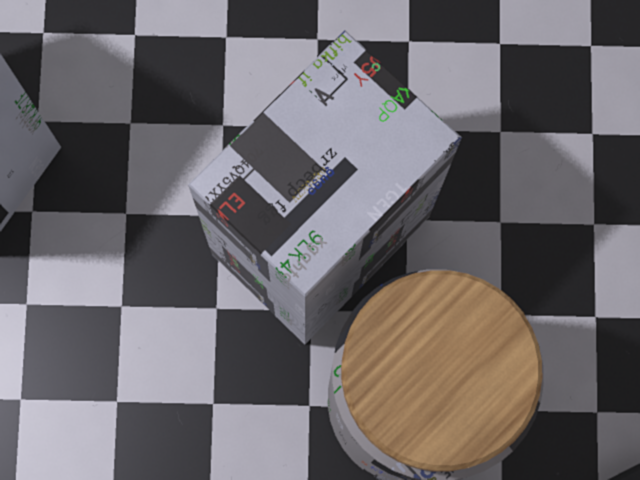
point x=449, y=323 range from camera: 0.577 m
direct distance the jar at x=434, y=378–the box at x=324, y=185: 0.089 m
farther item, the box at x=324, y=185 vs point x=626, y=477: point x=626, y=477
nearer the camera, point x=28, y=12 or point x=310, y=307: point x=310, y=307
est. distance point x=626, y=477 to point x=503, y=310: 0.166 m
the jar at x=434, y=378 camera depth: 0.573 m
